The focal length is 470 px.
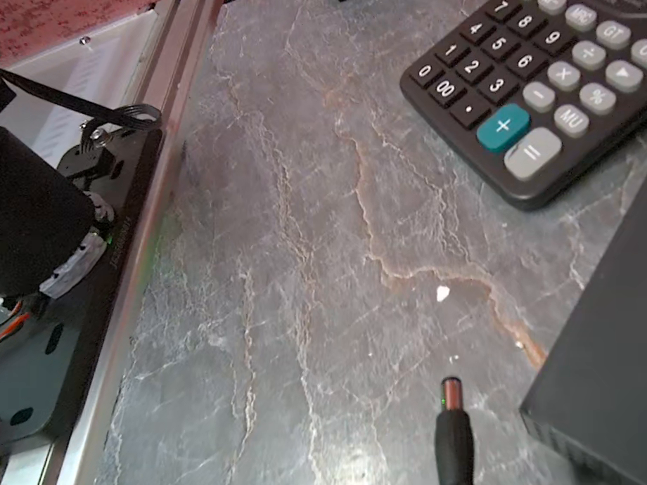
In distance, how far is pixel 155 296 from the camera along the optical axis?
0.268 m

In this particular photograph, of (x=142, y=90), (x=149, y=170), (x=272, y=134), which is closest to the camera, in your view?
(x=272, y=134)

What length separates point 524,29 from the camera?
21.9cm

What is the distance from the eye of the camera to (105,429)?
23.1 cm

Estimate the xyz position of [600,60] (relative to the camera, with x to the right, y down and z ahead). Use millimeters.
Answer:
(118, -74, 183)

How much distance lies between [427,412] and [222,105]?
0.257 metres

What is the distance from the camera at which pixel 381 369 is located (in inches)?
7.12

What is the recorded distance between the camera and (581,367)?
0.120m

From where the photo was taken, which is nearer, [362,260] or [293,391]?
[293,391]

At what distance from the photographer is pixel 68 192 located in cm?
28.2

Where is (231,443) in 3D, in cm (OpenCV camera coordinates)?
(-3.2, 7.2, 19.6)

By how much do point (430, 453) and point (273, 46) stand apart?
11.90 inches

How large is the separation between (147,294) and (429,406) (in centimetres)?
16.5

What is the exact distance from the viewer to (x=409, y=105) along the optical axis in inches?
10.38

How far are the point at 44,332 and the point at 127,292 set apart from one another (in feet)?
0.120

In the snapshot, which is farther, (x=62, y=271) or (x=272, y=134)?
(x=272, y=134)

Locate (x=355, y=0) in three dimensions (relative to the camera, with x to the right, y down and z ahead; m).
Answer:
(0.027, -0.168, 0.363)

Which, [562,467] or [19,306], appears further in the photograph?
[19,306]

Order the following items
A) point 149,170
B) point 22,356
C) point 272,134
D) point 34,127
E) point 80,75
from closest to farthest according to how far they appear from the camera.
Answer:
point 22,356
point 272,134
point 149,170
point 34,127
point 80,75

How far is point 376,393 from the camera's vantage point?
0.578 feet

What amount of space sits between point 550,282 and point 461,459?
96 millimetres

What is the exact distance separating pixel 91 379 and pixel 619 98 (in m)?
0.262

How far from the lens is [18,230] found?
259 mm
